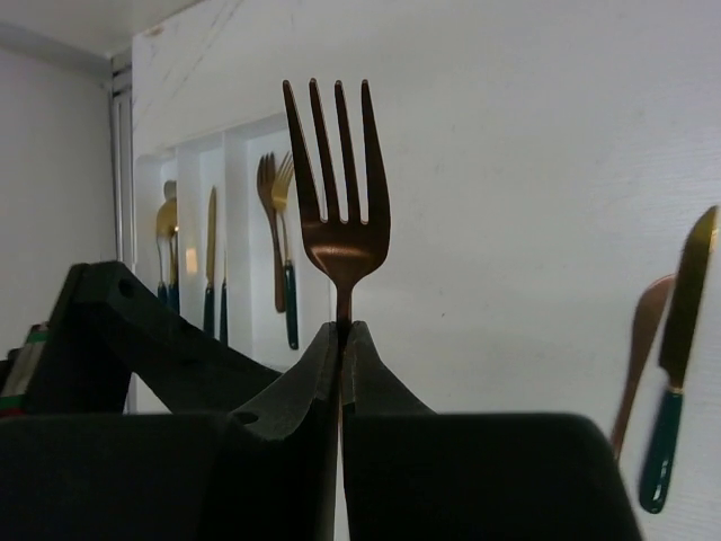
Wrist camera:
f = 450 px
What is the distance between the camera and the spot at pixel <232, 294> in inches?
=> 19.0 in
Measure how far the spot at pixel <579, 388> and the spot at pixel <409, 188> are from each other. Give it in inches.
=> 7.9 in
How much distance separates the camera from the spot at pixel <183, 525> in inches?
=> 1.1 in
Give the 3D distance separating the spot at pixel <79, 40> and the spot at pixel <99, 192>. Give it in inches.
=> 8.9 in
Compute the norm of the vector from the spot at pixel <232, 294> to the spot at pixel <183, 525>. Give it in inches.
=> 18.6 in
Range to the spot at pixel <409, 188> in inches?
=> 14.9 in
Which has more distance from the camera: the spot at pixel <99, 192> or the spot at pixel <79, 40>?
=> the spot at pixel <99, 192>
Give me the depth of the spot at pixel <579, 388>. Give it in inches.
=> 12.2 in
